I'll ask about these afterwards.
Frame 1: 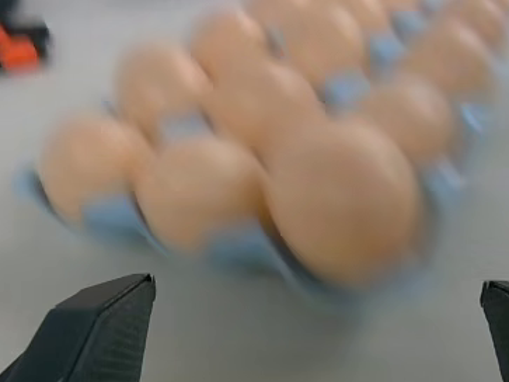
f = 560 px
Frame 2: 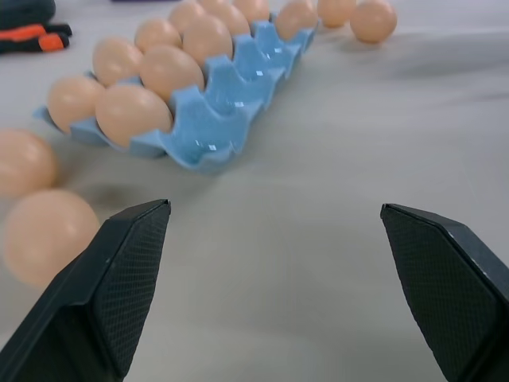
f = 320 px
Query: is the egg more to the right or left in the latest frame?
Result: left
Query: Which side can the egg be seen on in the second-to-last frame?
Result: left
